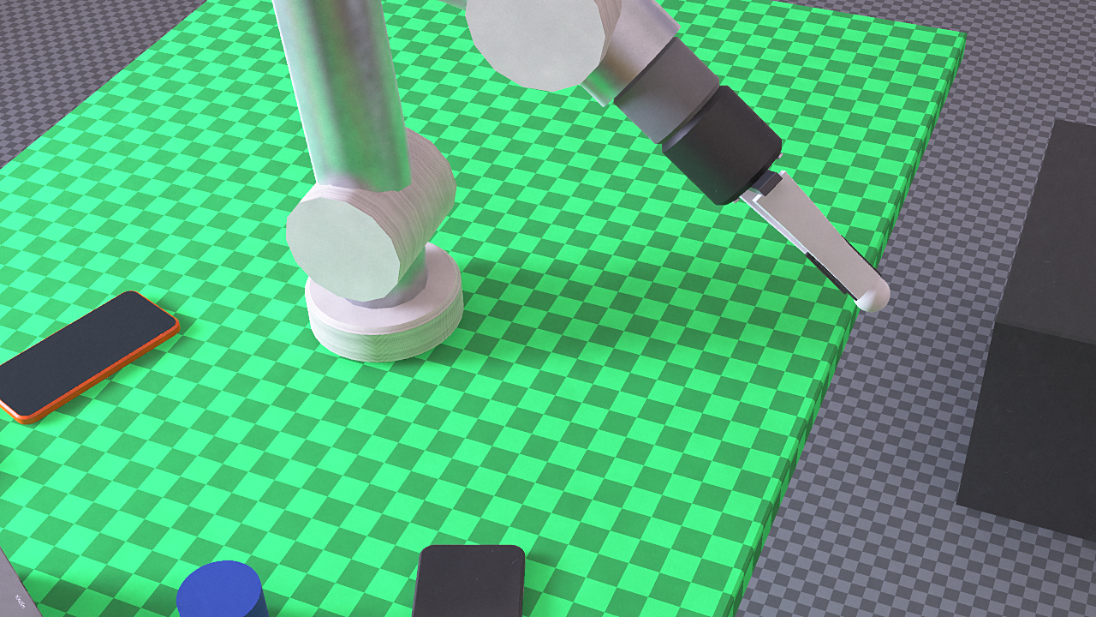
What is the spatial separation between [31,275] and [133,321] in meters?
0.125

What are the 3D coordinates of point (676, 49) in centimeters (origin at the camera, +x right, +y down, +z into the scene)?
(8.0, -16.1, 90.1)

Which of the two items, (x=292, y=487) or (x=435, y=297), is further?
(x=435, y=297)

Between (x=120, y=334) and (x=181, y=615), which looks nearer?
(x=181, y=615)

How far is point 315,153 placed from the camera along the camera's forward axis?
1009mm

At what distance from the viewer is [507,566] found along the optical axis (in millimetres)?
923

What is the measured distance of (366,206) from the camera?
1005mm

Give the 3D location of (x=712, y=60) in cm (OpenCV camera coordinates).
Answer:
(16.0, -24.0, 140.5)

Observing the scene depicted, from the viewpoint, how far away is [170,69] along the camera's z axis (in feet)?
4.687

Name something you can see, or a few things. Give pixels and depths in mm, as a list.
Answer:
- phone (82, 356): 1093 mm

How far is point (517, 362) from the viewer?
108.2cm

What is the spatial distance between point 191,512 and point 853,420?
4.750 ft

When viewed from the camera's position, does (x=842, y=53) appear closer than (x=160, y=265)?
No

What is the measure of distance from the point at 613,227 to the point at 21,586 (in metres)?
0.561

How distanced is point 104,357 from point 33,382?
0.053 m

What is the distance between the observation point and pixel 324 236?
102.9 centimetres

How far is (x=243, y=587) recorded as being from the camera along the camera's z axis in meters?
0.875

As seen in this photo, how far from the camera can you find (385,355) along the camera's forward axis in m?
1.078
